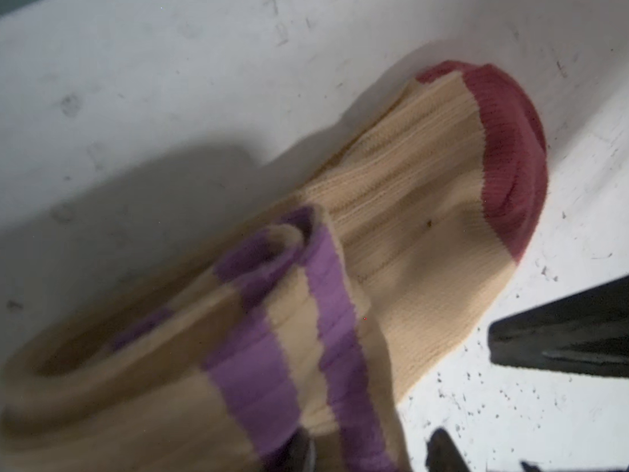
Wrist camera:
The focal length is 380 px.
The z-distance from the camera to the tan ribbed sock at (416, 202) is 11.3 cm.
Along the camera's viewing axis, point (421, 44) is 11.5 cm out.
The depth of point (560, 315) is 8.0 cm.
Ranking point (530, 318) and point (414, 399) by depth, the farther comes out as point (414, 399).
